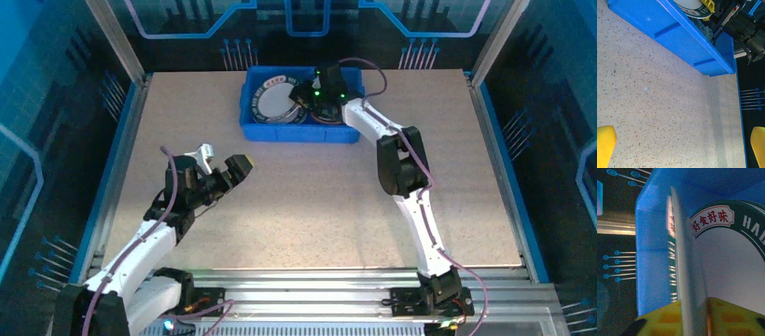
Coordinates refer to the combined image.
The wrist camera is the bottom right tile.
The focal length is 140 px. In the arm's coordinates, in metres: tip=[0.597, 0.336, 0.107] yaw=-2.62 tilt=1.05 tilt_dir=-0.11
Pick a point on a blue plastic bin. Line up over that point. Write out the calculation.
Blue plastic bin: at (652, 255)
Where the gripper would land: (753, 292)
Gap right in the picture ≈ -0.128 m
Gap up in the picture ≈ 0.041 m
Picture right, in the arm's axes = (cos(yaw), sin(yaw)) = (cos(-2.62), sin(-2.62)) = (-0.867, -0.498)
Picture up, in the arm's axes = (-sin(yaw), cos(yaw)) = (0.498, -0.867)
Move = gap right × picture right + gap up × picture up = -0.128 × (-0.867, -0.498) + 0.041 × (0.498, -0.867) = (0.131, 0.028) m
Goal = tip + move = (0.597, 0.336) + (0.131, 0.028) = (0.728, 0.364) m
Distance to move = √(0.131² + 0.028²) = 0.134 m
Lined up before moving (within 0.02 m)? 0.134 ≥ 0.02, so no
